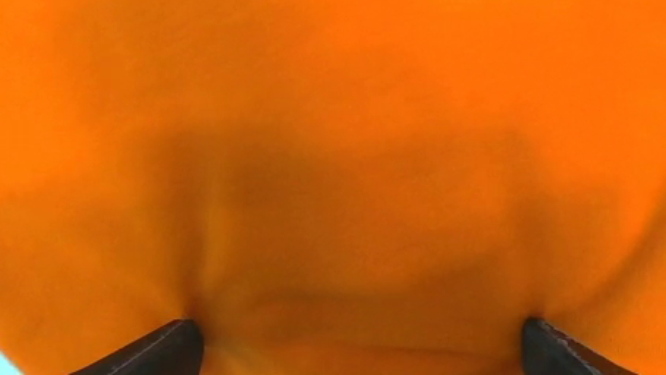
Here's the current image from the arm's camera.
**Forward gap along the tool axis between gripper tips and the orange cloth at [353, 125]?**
About 1 in

